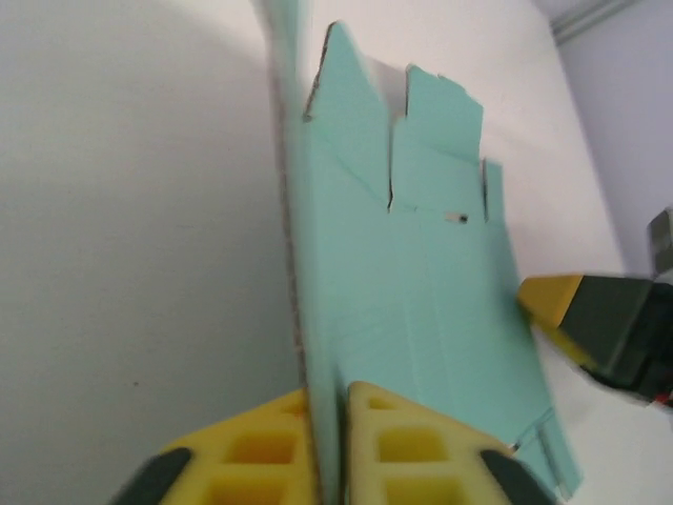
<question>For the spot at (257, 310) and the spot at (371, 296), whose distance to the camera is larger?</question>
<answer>The spot at (371, 296).</answer>
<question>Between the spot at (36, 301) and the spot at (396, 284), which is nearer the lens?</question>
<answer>The spot at (36, 301).</answer>
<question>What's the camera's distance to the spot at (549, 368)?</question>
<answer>31.6 centimeters.</answer>
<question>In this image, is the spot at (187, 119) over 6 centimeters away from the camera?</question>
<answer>Yes.</answer>
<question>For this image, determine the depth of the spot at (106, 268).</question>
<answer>11.8 centimeters.</answer>
